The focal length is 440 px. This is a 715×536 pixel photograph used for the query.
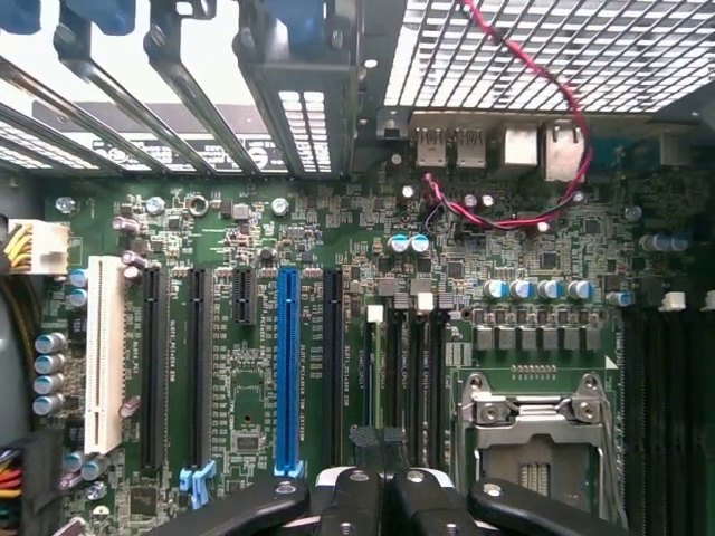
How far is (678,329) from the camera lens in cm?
20.9

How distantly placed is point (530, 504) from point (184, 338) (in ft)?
0.548

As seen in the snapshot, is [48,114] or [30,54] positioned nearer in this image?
[30,54]

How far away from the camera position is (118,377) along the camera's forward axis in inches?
7.88

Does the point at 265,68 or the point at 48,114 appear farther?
the point at 48,114

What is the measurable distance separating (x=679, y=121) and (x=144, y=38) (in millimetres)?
203

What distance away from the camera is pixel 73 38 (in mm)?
99

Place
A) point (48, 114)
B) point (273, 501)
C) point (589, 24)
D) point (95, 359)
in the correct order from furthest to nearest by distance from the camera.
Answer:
point (95, 359) → point (48, 114) → point (589, 24) → point (273, 501)

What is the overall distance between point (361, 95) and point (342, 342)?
10.7cm

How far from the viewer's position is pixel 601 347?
212 millimetres

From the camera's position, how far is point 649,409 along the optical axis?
0.209m

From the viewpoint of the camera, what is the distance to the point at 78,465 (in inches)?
7.65

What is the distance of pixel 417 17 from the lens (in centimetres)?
11.4

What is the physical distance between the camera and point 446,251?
21.1 cm

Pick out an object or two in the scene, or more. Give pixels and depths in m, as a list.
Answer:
- processor socket [536, 431]: 0.202 m

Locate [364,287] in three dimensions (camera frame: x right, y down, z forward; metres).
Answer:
(0.004, 0.007, 0.209)

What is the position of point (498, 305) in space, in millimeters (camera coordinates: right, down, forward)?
(68, 15, 211)

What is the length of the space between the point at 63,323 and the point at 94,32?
0.152 m
